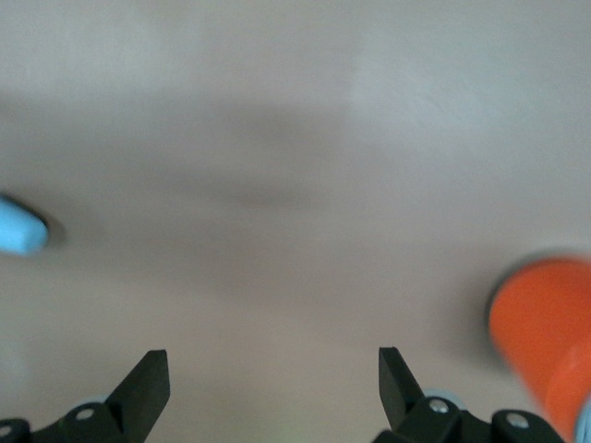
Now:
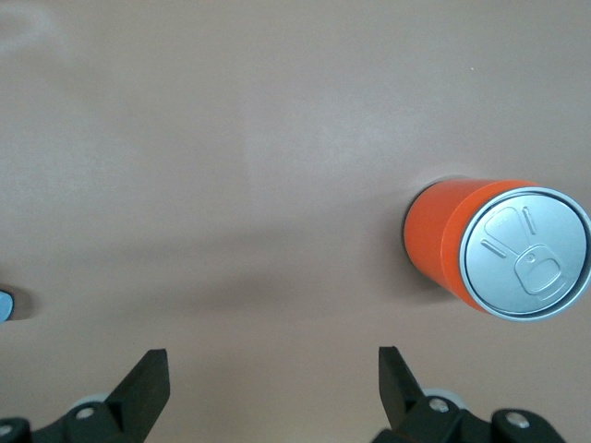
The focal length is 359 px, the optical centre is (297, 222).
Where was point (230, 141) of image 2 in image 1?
[323, 131]
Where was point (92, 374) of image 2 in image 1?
[113, 325]
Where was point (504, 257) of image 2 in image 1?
out of view
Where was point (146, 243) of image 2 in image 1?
[194, 217]
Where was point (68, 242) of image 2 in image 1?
[110, 191]
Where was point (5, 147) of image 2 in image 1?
[56, 62]
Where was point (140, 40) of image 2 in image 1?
out of view
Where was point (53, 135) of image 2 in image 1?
[113, 63]
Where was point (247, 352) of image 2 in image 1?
[274, 356]
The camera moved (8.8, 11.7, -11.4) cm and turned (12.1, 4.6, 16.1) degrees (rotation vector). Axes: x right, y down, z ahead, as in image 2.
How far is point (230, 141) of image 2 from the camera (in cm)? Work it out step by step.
Same point in image 1: (323, 131)
Lens distortion: small
Corrected for the turn = (323, 131) rotated by (-12.1, -4.6, -16.1) degrees = (279, 208)
Disparity in y = 208 - 141 = 67 px
Pixels from centre = 208 - 222 = -14 px
Depth = (focal length * move down - pixels from centre * move ahead) / disparity = (359 * 11.7 - (-14) * (-11.4)) / 67 = (4200.3 - 159.6) / 67 = 4040.7 / 67 = 60.3 cm
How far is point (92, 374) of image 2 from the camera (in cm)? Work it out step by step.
Same point in image 1: (113, 325)
Lens distortion: small
Corrected for the turn = (113, 325) rotated by (-12.1, -4.6, -16.1) degrees = (106, 481)
Disparity in y = 481 - 374 = 107 px
Pixels from centre = 481 - 222 = 259 px
Depth = (focal length * move down - pixels from centre * move ahead) / disparity = (359 * 11.7 - 259 * (-11.4)) / 107 = (4200.3 - (-2952.6)) / 107 = 7152.9 / 107 = 66.8 cm
